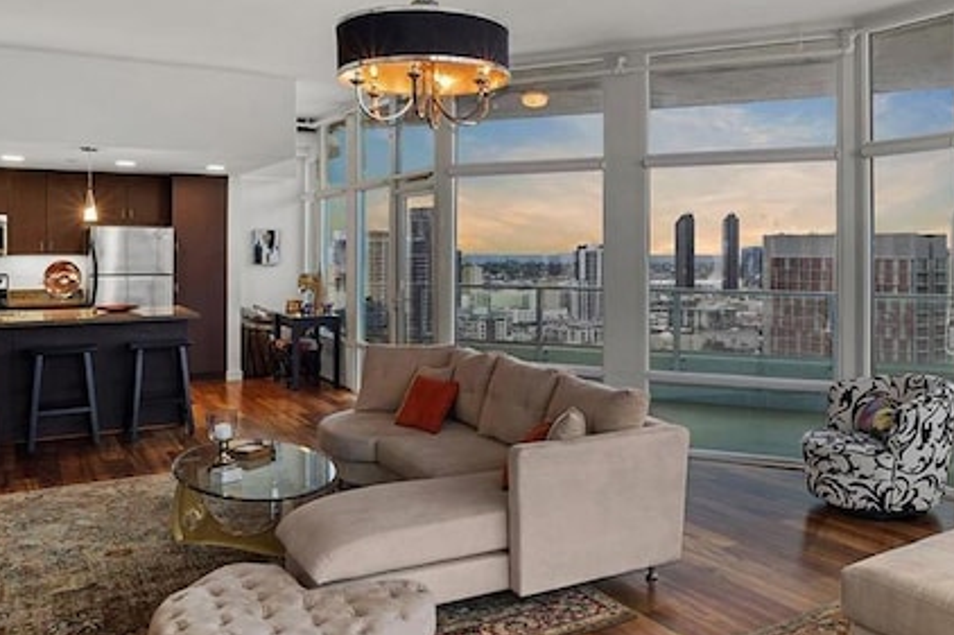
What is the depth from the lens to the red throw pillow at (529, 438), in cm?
384.2
